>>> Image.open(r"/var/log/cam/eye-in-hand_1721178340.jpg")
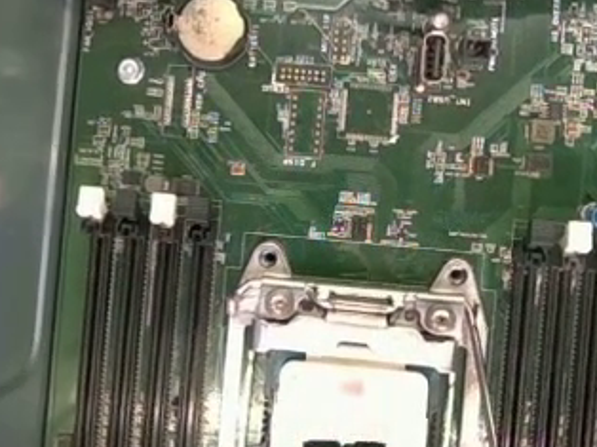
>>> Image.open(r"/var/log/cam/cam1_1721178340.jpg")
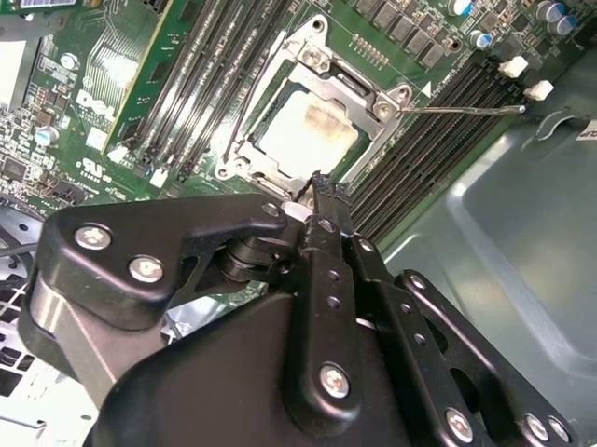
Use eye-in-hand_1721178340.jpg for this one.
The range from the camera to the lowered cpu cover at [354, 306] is 8.6 in.
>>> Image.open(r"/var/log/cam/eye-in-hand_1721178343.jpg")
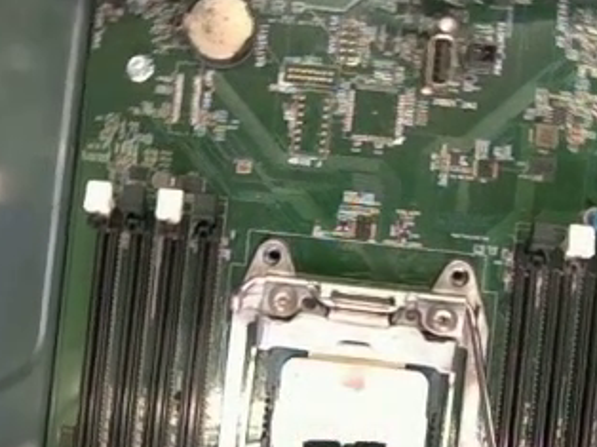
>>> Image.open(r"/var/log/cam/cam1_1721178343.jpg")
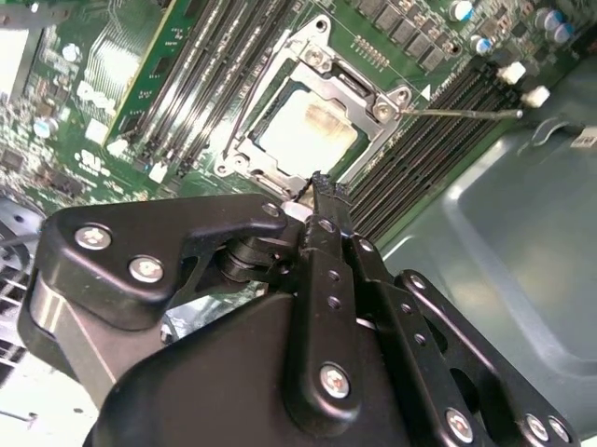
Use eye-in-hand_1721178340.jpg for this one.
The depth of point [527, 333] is 8.6 in.
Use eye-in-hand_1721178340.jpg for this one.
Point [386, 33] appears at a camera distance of 8.7 in.
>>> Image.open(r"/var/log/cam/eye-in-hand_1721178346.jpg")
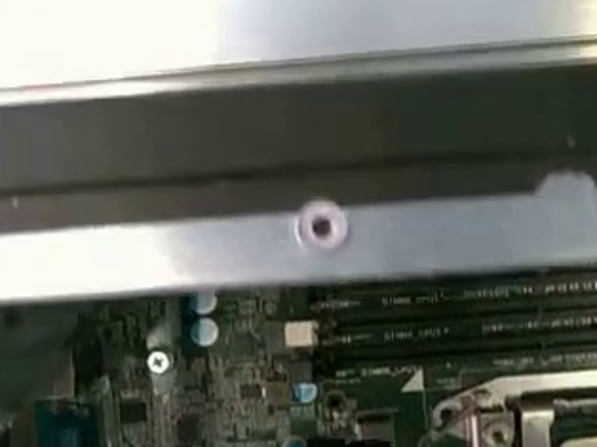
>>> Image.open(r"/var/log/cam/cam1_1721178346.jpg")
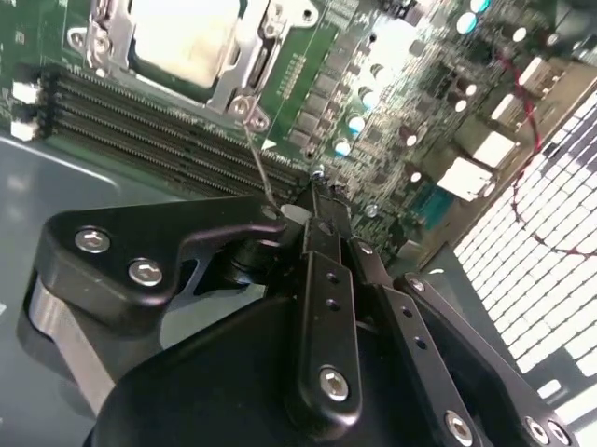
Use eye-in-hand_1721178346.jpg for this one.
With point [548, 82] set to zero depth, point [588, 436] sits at 5.7 in.
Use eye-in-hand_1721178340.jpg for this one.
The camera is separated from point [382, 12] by 8.7 in.
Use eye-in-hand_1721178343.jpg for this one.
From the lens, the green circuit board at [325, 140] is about 8.9 in away.
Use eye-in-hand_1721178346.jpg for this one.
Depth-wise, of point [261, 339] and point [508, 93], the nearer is point [508, 93].
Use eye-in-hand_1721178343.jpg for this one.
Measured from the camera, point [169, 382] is 9.0 in away.
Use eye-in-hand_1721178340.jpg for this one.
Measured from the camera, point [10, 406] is 8.2 in away.
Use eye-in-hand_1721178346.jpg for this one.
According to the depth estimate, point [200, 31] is 9.8 in from the camera.
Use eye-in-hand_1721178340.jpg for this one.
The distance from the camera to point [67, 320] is 9.0 in.
